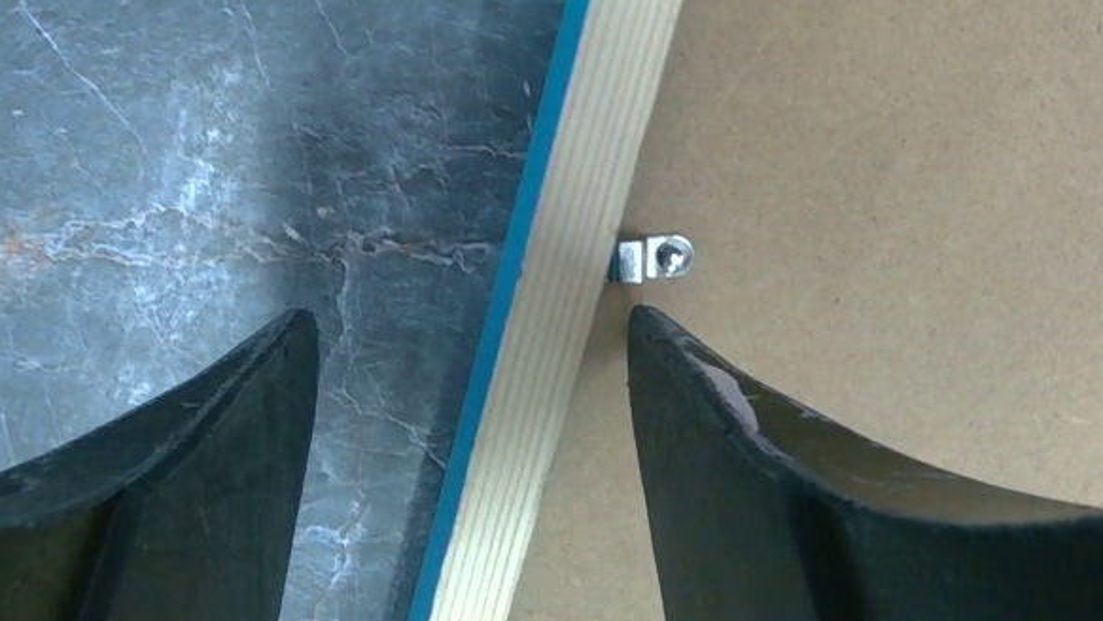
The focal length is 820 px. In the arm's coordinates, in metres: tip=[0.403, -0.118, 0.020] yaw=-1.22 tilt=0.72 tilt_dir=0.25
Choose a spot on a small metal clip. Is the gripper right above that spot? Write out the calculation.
Small metal clip: pixel (653, 258)
Where the gripper would land: (465, 316)
Gap right in the picture ~ 0.036 m
Gap up in the picture ~ 0.011 m
Picture right, in the arm's axes = (cos(yaw), sin(yaw)) = (cos(-1.22), sin(-1.22)) = (0.344, -0.939)
Picture up, in the arm's axes = (-sin(yaw), cos(yaw)) = (0.939, 0.344)
Move = gap right * picture right + gap up * picture up = 0.036 * (0.344, -0.939) + 0.011 * (0.939, 0.344) = (0.023, -0.030) m
Target = tip + move = (0.403, -0.118) + (0.023, -0.030) = (0.426, -0.148) m
Distance to move = sqrt(0.023**2 + (-0.030)**2) = 0.038 m
Lined up (within 0.02 m)? 0.038 >= 0.02, so no
